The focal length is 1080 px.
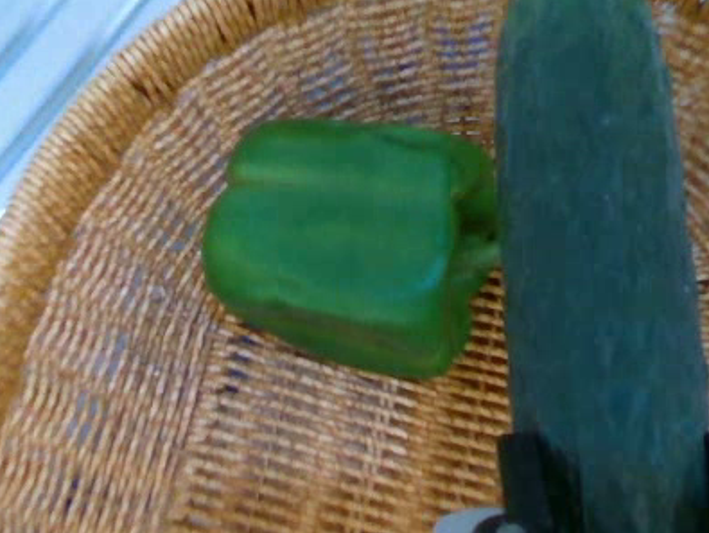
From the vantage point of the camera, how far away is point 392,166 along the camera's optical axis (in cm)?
30.2

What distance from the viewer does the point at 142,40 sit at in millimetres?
323

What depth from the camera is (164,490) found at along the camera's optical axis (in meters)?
0.344

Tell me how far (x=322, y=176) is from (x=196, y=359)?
0.085 metres

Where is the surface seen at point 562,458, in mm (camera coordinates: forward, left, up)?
(169, -33, -30)

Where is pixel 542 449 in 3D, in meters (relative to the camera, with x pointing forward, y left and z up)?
(0.171, -0.030, -0.029)

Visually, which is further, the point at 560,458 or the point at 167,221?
the point at 167,221

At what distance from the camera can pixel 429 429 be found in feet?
1.119

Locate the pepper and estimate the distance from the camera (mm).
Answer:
[341,244], 299 mm

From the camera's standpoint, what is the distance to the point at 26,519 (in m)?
0.323

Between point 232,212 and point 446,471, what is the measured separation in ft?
0.342

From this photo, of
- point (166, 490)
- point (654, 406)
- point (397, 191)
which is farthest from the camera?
point (166, 490)

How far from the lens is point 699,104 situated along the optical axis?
0.330m

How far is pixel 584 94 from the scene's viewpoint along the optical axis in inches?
7.16

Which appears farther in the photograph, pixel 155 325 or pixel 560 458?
pixel 155 325

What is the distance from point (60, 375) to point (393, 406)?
102 mm

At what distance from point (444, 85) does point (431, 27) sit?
22 millimetres

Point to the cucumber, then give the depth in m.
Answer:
(602, 288), 0.172 m

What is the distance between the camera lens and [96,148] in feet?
1.069
